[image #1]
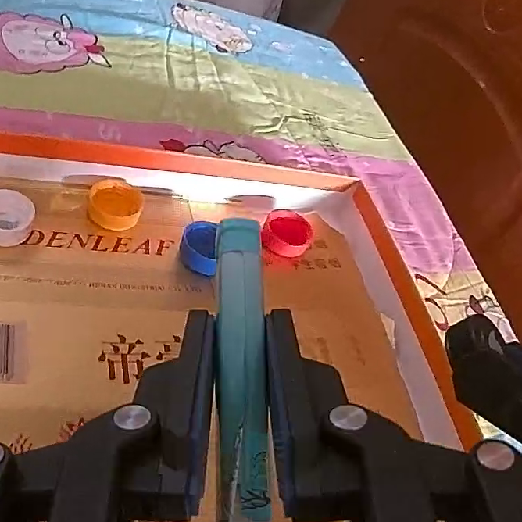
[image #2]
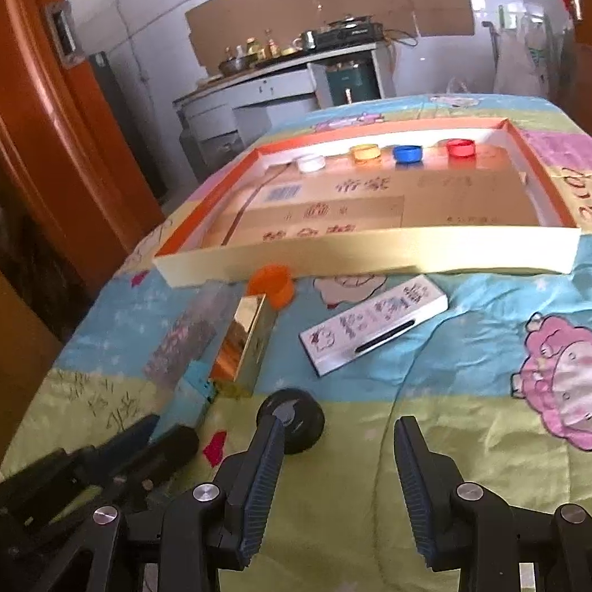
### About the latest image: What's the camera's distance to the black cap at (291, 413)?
Looks like 15.0 cm.

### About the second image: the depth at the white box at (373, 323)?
17.6 cm, roughly.

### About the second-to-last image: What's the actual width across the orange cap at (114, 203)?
Probably around 3.1 cm.

